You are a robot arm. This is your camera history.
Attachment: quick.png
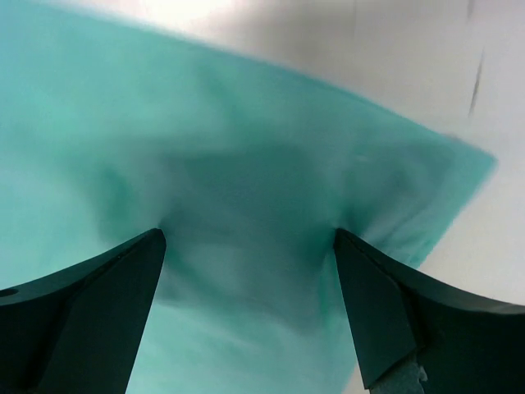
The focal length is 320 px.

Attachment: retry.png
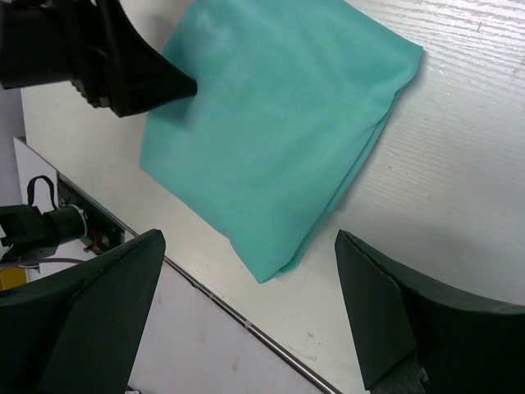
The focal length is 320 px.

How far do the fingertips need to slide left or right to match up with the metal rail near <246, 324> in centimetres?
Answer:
Left: 1.5cm
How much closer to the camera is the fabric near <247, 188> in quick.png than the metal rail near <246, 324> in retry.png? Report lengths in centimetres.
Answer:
27.0cm
